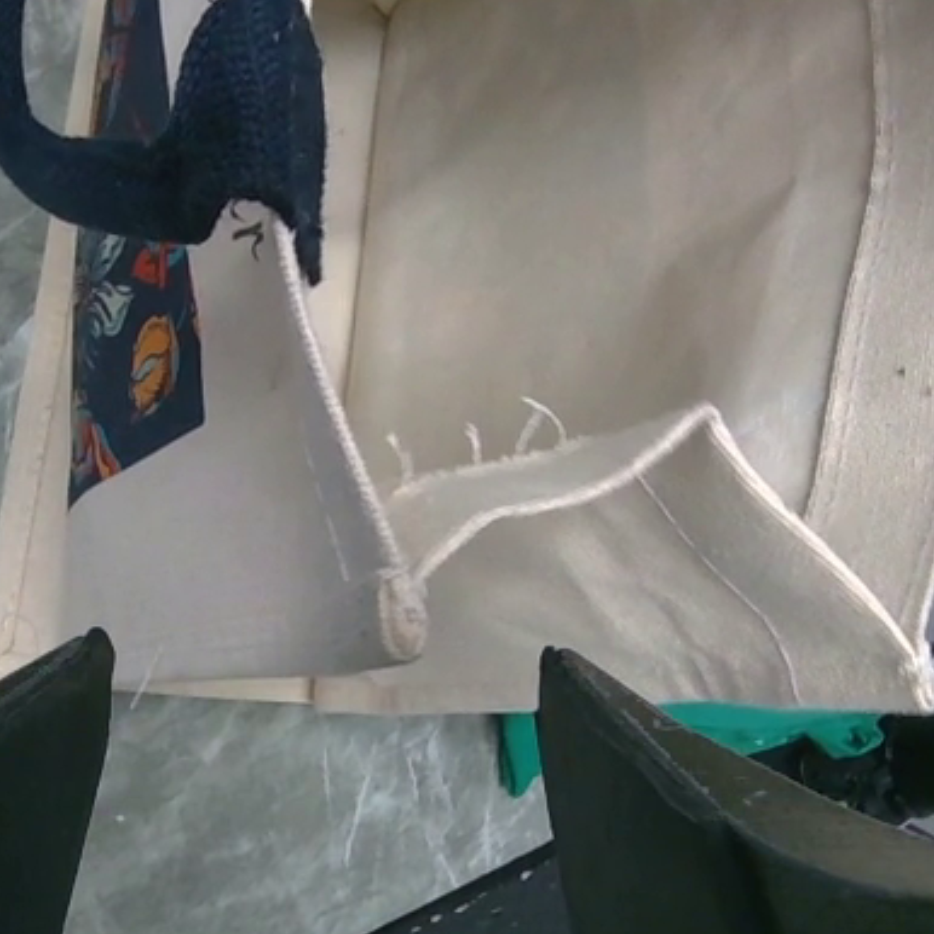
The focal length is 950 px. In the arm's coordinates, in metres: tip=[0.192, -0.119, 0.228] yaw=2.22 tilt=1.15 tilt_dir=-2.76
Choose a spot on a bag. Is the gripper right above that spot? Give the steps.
Bag: pixel (613, 393)
Going straight down, the gripper lands at: (322, 662)
Gap right in the picture ≈ 0.145 m
Gap up in the picture ≈ 0.098 m
Picture right, in the arm's axes = (cos(yaw), sin(yaw)) = (cos(2.22), sin(2.22)) = (-0.605, 0.797)
Picture up, in the arm's axes = (-sin(yaw), cos(yaw)) = (-0.797, -0.605)
Move = gap right · picture right + gap up · picture up = 0.145 · (-0.605, 0.797) + 0.098 · (-0.797, -0.605) = (-0.166, 0.056) m
Target = tip + move = (0.192, -0.119) + (-0.166, 0.056) = (0.026, -0.063) m
Length of the move = √((-0.166)² + 0.056²) = 0.175 m
Lined up (within 0.02 m)? 0.175 ≥ 0.02, so no
